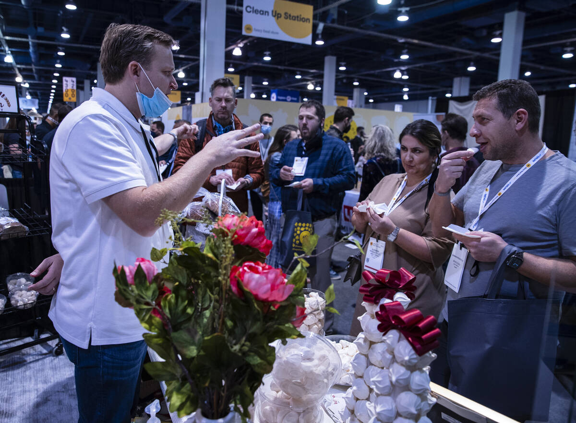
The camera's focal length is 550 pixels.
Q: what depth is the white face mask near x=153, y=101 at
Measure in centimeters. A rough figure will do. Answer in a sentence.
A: The white face mask near x=153, y=101 appears at a camera distance of 164 centimeters.
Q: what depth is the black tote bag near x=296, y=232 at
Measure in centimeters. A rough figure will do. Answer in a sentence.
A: The black tote bag near x=296, y=232 appears at a camera distance of 298 centimeters.
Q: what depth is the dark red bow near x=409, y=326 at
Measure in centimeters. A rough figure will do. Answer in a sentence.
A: The dark red bow near x=409, y=326 appears at a camera distance of 113 centimeters.
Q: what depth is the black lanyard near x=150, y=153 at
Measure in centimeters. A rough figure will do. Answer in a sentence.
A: The black lanyard near x=150, y=153 appears at a camera distance of 164 centimeters.
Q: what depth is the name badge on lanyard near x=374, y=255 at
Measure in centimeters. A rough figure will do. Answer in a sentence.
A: The name badge on lanyard near x=374, y=255 appears at a camera distance of 228 centimeters.
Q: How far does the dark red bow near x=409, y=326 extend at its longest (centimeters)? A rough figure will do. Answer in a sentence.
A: The object referred to as the dark red bow near x=409, y=326 is roughly 14 centimeters long.
